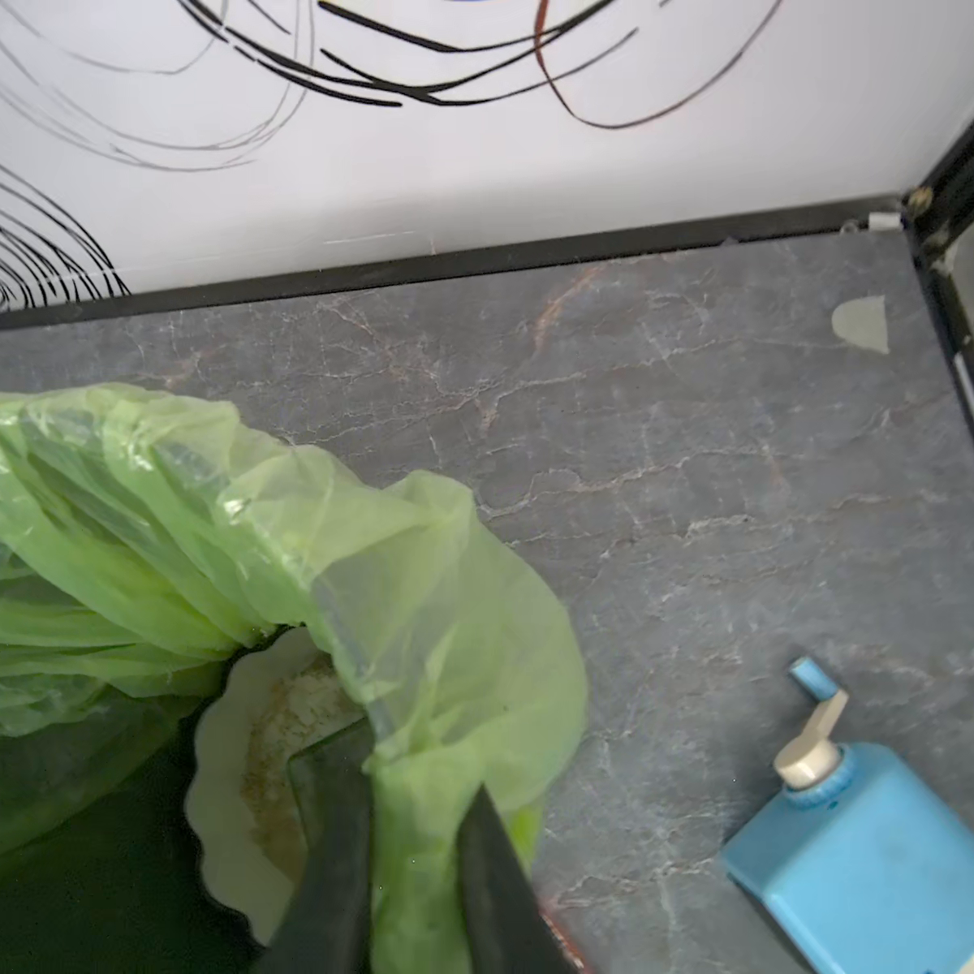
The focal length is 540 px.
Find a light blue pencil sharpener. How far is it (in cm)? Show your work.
Position in the image: (885, 890)
Endpoints: (787, 933), (938, 797)
Span in the image = sqrt((938 - 787)^2 + (933 - 797)^2) = 203 px
Physical span: about 8.1 cm
Depth = focal length * physical span / span in the image = 540 * 8.1 / 203 = 21.5 cm
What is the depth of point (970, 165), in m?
0.335
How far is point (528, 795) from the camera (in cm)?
9.6
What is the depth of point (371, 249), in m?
0.431
